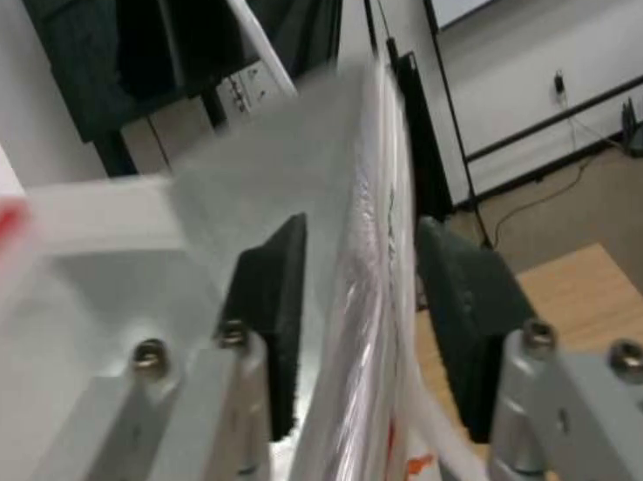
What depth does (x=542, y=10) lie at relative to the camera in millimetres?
2349

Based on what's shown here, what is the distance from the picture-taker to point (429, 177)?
261.7cm

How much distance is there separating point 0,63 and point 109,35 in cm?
18.5

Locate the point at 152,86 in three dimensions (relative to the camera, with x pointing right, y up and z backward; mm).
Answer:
(-348, 237, -864)

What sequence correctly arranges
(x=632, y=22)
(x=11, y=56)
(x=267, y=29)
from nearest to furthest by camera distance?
(x=11, y=56)
(x=267, y=29)
(x=632, y=22)

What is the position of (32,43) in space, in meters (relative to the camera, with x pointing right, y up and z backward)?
(-0.558, 0.286, -0.810)

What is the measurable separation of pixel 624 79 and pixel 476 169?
0.894m

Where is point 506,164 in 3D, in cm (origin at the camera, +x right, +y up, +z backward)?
(115.3, 35.4, -261.4)

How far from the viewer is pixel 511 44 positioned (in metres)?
2.421

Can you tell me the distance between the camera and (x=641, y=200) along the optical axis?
196.5cm

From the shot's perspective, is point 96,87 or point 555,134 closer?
point 96,87

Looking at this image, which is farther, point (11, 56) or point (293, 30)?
point (293, 30)

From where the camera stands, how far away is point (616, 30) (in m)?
2.331

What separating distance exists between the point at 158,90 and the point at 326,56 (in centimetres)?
46.3

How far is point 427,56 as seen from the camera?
2.404 meters

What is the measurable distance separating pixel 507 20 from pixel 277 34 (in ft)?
6.081

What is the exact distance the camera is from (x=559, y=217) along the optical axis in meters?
2.158

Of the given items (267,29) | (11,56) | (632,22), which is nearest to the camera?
(11,56)

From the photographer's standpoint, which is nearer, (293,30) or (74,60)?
(74,60)

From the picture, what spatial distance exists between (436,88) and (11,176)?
219.5cm

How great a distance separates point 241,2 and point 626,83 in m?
2.403

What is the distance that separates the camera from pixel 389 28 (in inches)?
93.12

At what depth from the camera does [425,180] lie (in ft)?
8.573
